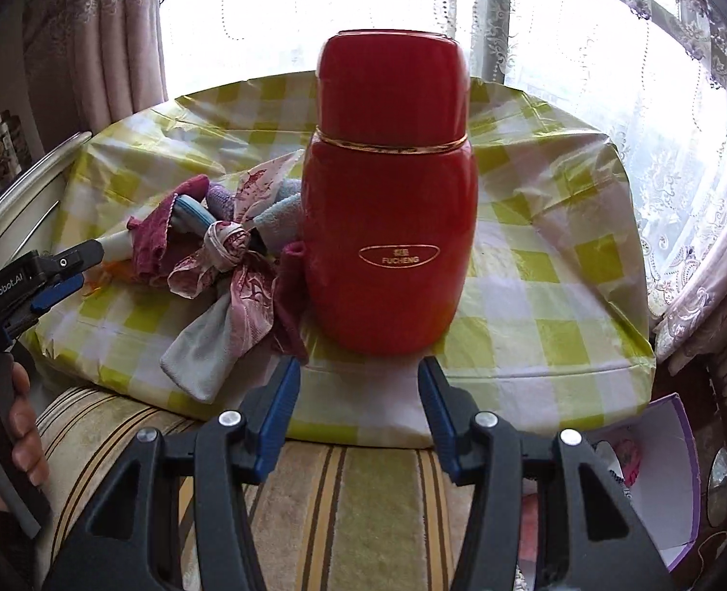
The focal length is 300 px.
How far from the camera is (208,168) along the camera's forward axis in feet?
1.560

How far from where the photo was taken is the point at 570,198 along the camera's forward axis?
0.310 m

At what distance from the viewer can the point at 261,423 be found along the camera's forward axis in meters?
0.077

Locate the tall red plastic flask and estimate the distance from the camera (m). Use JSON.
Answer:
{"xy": [387, 200], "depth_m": 0.150}

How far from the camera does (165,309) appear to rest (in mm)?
281

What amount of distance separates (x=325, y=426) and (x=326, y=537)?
0.092 metres

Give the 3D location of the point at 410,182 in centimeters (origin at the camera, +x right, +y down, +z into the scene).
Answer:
(2.4, -5.8, 14.4)

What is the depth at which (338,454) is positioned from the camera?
0.192 meters

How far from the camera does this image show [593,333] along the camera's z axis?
0.252 meters

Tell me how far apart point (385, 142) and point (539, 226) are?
1.075ft

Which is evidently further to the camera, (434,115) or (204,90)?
(204,90)

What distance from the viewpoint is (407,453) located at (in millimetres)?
194

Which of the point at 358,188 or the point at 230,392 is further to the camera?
the point at 230,392

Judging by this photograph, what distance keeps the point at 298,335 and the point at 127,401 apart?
0.193 meters

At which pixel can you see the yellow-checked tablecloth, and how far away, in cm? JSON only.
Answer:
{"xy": [549, 283], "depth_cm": 30.1}

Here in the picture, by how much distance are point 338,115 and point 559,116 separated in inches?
17.39

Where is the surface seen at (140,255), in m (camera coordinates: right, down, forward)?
(-0.252, -0.043, 0.265)

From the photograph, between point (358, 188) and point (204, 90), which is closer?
point (358, 188)

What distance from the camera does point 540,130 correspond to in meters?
0.358
